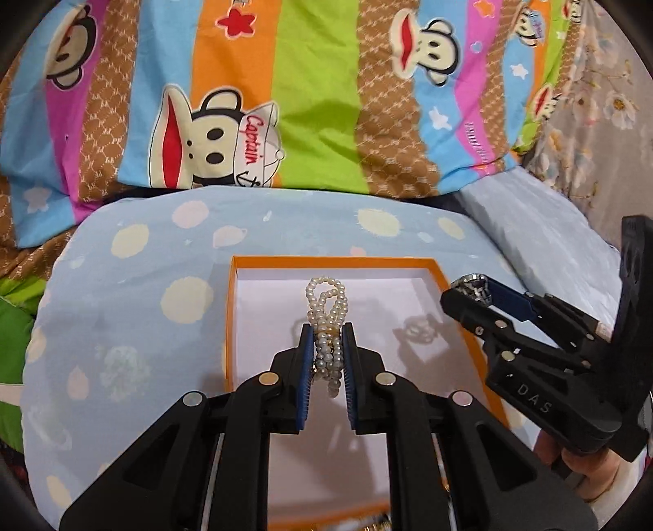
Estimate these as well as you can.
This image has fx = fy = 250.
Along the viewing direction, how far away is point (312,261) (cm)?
22.4
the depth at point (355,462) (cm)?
13.8
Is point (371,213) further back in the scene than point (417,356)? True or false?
true
